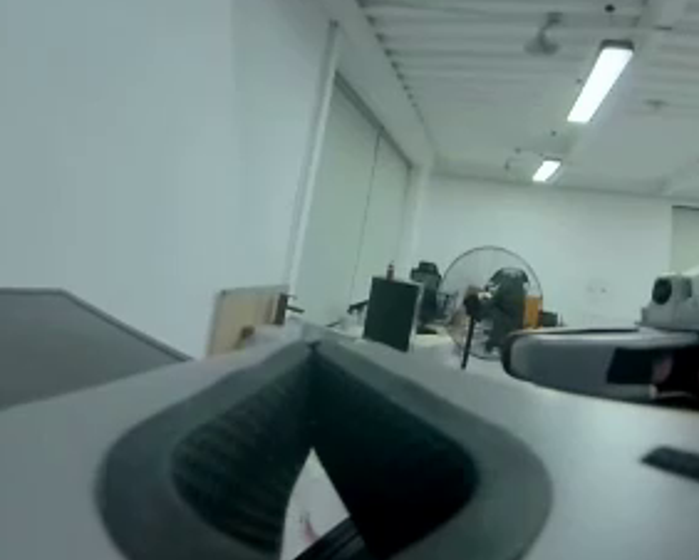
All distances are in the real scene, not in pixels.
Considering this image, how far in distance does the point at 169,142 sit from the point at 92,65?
1.277 feet

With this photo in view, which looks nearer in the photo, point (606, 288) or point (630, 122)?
point (630, 122)

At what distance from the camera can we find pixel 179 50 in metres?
1.033

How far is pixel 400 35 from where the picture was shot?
237.3cm

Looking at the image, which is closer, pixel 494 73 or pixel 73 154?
pixel 73 154

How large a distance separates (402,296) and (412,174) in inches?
100.50

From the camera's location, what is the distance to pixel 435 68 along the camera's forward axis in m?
2.800

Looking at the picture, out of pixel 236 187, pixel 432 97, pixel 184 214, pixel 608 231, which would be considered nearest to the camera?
pixel 184 214

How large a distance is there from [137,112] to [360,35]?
190.8cm

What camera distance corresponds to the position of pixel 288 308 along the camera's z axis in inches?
82.39

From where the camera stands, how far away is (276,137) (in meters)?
1.748

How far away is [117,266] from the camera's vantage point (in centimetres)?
109.8

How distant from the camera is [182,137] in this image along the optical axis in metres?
1.181

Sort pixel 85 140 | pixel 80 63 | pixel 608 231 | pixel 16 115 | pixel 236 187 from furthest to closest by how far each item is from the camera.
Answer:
pixel 608 231, pixel 236 187, pixel 85 140, pixel 80 63, pixel 16 115

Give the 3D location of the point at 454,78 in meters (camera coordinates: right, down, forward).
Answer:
(0.974, -1.709, 2.915)

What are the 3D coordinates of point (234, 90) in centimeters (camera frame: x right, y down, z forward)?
(-47.5, -76.8, 135.3)

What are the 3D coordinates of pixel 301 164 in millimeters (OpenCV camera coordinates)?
(-271, -646, 2042)

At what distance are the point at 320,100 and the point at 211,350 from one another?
1.514 m

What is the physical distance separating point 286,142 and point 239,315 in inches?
36.15

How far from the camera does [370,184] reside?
11.814 ft

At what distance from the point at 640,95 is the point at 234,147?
128.08 inches

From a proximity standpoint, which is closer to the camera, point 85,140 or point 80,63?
point 80,63

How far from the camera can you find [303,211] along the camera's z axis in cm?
213.4
